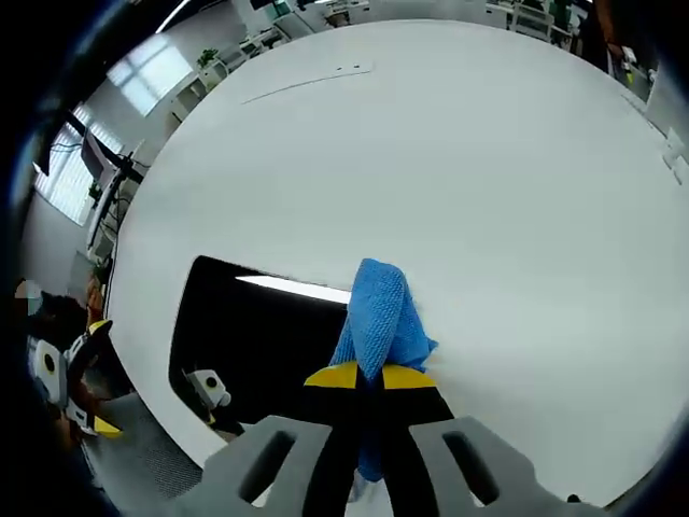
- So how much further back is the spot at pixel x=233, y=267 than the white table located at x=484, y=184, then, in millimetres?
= 27
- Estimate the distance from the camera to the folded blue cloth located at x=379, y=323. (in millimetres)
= 97
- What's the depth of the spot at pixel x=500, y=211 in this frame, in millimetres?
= 145
